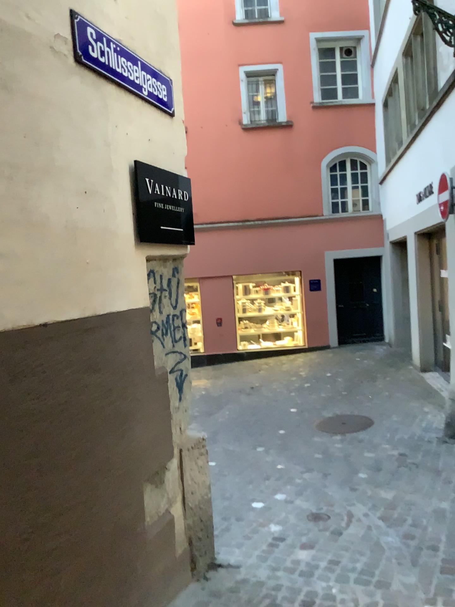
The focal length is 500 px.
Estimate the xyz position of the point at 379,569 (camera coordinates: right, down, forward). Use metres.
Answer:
(0.90, 1.61, 2.99)

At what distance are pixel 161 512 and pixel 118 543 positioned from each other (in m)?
0.44

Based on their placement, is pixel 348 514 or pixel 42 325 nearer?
pixel 42 325

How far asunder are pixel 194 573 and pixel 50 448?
5.32ft

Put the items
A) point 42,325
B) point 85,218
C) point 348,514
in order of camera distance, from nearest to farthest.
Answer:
point 42,325 < point 85,218 < point 348,514

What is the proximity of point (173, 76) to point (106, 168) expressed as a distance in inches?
39.5

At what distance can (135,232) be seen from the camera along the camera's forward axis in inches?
97.9

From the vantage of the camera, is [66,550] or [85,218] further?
[85,218]

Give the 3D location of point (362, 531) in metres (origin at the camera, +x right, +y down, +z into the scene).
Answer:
(0.94, 1.62, 3.50)

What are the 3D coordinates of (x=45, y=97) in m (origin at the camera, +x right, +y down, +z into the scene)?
(-0.69, -0.76, 1.92)

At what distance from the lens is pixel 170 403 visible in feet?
8.91

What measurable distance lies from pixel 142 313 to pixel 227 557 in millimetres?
1771

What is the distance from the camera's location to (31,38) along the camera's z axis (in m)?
1.87

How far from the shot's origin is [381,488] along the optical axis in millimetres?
4215

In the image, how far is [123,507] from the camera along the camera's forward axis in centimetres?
228

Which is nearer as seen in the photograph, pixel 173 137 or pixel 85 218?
pixel 85 218

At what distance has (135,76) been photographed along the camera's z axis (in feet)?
8.28

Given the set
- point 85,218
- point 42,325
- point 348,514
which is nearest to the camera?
point 42,325

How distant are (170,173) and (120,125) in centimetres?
46

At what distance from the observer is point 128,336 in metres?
2.41

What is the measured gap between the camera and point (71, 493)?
76.6 inches

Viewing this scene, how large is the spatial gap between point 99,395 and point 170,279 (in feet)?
2.99

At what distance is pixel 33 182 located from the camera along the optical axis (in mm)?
1833
